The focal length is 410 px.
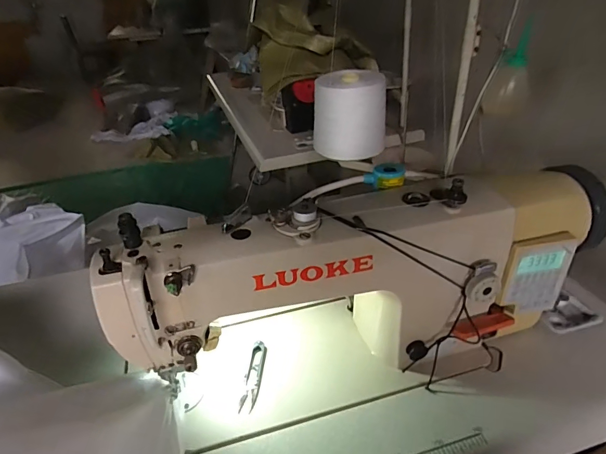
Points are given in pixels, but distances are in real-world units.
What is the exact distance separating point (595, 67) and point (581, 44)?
0.180 ft

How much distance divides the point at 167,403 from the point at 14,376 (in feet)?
0.646

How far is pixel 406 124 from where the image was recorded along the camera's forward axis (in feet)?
4.391

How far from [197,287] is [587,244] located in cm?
48.7

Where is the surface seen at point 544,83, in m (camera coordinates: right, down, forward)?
(0.534, -0.318, 0.926)

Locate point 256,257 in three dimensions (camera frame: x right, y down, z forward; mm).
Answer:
(-46, 30, 399)

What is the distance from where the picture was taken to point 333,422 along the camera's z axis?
47.3 centimetres

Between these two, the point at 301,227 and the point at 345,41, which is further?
the point at 345,41

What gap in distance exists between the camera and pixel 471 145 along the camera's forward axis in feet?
2.537

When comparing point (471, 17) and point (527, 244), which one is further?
point (471, 17)

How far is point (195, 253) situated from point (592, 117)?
0.929 metres

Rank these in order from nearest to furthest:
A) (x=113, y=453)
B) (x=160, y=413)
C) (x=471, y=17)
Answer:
(x=113, y=453) → (x=160, y=413) → (x=471, y=17)

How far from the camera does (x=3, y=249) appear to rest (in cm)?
121.7

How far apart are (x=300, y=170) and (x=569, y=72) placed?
1.021 m

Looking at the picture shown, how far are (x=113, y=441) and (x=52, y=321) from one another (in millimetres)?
391

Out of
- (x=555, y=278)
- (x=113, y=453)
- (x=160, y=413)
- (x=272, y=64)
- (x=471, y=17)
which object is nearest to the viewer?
(x=113, y=453)

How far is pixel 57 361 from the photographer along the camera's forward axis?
697 millimetres

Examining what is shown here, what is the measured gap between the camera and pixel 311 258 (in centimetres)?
41.2

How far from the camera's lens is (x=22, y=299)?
686 mm

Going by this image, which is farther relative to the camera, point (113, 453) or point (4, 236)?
point (4, 236)

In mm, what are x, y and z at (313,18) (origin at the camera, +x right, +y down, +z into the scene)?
(41, -852, 1662)

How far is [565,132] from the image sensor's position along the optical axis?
946mm

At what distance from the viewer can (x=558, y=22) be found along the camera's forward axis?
85.9 centimetres
